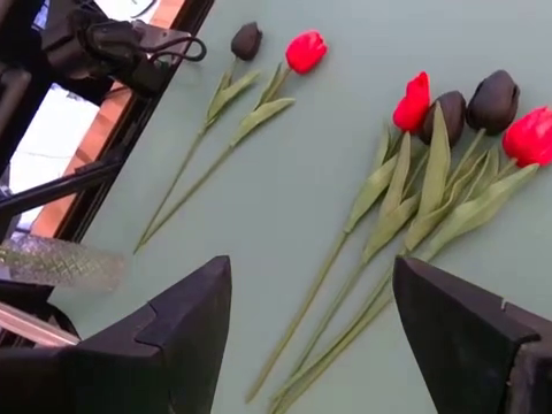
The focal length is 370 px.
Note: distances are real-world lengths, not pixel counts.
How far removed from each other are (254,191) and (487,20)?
0.272 meters

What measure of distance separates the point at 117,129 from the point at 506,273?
54.9cm

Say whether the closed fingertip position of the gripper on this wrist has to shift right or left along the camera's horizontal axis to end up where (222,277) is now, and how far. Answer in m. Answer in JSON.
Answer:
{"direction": "left", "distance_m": 0.026}

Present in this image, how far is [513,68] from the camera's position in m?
0.299

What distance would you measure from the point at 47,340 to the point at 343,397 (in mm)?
411

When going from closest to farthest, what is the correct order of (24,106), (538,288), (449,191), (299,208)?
(538,288) < (449,191) < (299,208) < (24,106)

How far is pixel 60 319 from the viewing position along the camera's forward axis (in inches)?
21.27

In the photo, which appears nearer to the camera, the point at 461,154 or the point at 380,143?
the point at 461,154

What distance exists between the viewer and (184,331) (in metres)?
0.066

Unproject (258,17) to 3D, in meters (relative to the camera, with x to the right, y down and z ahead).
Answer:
(-0.023, -0.249, 0.490)

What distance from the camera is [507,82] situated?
276mm

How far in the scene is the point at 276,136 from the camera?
0.417m

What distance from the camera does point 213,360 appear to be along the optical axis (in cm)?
8.5

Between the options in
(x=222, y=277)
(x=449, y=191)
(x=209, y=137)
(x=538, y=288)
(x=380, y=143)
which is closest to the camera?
(x=222, y=277)

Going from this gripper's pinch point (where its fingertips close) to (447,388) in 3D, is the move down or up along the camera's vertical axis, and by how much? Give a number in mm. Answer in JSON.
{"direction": "down", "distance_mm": 20}

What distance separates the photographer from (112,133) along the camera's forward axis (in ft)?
1.937

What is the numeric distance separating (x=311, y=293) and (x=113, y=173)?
1.207 ft

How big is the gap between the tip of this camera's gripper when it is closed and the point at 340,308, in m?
0.228

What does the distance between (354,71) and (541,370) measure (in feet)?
1.218

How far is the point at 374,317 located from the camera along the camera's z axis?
30.4 cm

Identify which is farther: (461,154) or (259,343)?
(259,343)

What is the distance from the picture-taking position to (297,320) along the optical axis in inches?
13.36

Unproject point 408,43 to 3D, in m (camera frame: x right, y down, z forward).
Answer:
(0.129, -0.159, 0.358)

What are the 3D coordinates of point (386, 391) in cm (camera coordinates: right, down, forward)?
(8.6, 14.2, 28.4)

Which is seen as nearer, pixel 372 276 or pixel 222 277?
pixel 222 277

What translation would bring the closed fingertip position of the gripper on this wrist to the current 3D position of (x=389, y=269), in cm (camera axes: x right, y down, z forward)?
(8.0, 3.3, 19.7)

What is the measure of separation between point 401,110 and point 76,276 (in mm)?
412
